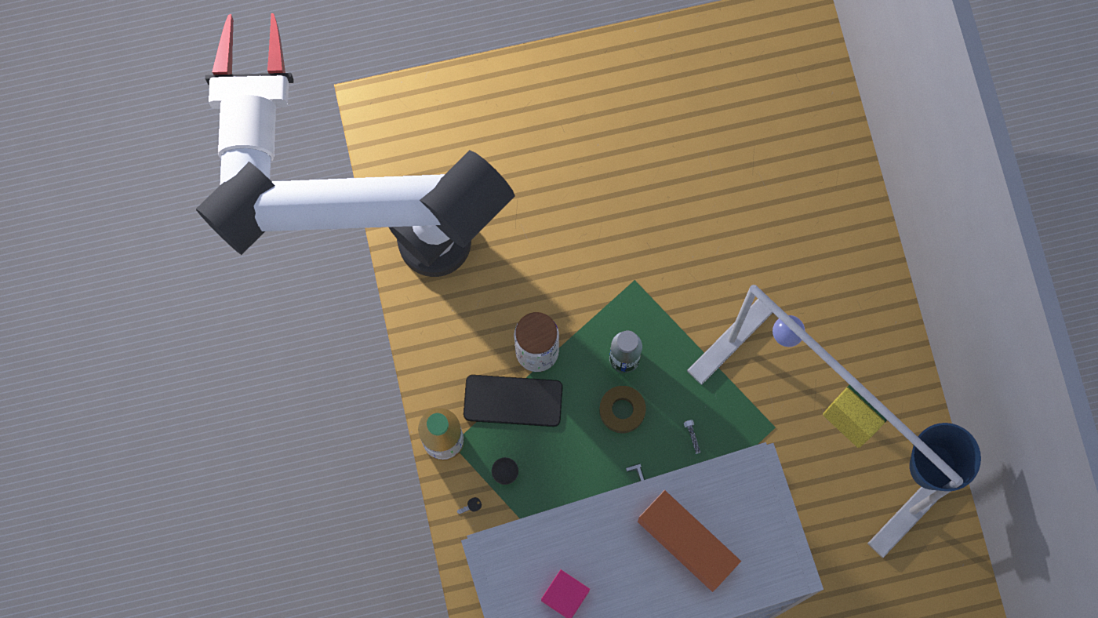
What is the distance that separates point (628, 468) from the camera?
2790 millimetres

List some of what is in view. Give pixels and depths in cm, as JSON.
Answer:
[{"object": "ball", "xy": [787, 333], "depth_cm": 252.4}, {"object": "key", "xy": [471, 506], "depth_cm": 278.5}]

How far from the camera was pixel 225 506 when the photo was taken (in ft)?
12.191

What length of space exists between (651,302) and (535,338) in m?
0.236

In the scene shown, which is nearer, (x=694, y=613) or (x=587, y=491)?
(x=694, y=613)

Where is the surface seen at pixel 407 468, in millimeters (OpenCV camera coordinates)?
(-278, 313, 3731)

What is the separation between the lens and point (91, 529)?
12.160 feet

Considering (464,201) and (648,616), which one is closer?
(648,616)

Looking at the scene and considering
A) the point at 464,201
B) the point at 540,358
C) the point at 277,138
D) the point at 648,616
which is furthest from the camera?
the point at 277,138

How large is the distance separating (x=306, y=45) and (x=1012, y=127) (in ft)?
4.787

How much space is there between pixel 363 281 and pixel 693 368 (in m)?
1.166

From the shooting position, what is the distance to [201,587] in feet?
12.076

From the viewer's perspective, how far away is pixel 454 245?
2840 millimetres

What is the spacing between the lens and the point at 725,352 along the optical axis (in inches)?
111.18

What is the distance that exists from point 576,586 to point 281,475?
1680mm

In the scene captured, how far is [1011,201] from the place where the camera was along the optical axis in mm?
2283

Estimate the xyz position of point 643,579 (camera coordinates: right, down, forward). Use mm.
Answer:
(109, 311, 2185)

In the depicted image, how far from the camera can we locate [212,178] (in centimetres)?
386.5
